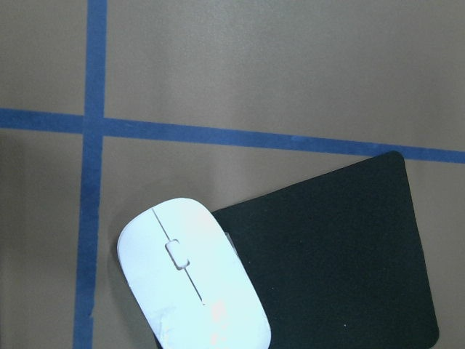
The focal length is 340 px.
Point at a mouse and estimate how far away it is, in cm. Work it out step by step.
Location: (191, 286)
Endpoints: (142, 311), (240, 262)
Span in the image = sqrt((240 - 142)^2 + (311 - 262)^2) = 110 px
Actual span ≈ 5.8 cm
Depth = focal length * actual span / span in the image = 340 * 5.8 / 110 = 17.9 cm
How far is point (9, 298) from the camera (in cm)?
17.2
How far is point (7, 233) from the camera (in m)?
0.171
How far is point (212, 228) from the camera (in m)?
0.188
